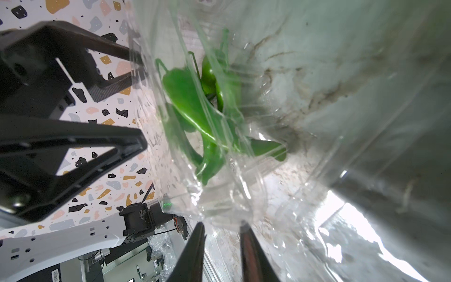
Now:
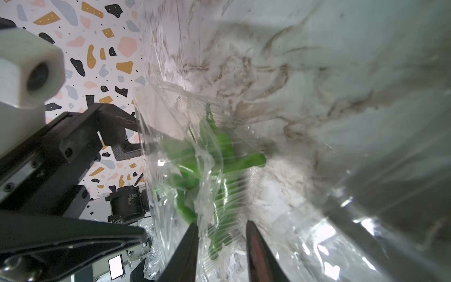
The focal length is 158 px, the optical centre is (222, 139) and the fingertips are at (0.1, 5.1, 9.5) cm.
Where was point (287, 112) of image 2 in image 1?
[275, 110]
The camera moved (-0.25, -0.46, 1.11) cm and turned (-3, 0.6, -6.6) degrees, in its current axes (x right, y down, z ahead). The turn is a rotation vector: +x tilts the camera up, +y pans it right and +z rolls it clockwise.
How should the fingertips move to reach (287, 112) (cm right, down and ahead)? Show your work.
Match in image 1: (275, 110)
Lens distortion: small
With the camera's turn undone = (275, 110) rotated by (3, -0.6, 6.6) degrees = (277, 108)
Parallax in x = 277 − 287 = -10 px
Pixels from centre = 277 − 222 = 55 px
Depth = (focal length × move right − pixels from centre × move ahead) / parallax = (158 × (-0.25) − 55 × 1.11) / (-10) = (-39.5 − 61.05) / (-10) = -100.55 / (-10) = 10.1 cm
Right of the camera = (x − centre x) × depth / focal length = (287 − 222) × 10.1 / 158 = 4.2 cm
Down from the camera = (y − centre y) × depth / focal length = (112 − 139) × 10.1 / 158 = -1.7 cm
From the fingertips = (right, down, depth) − fingertips = (4.2, -1.7, 10.1) − (0.1, 5.1, 9.5) = (4.1, -6.8, 0.6) cm
Between the fingers? no
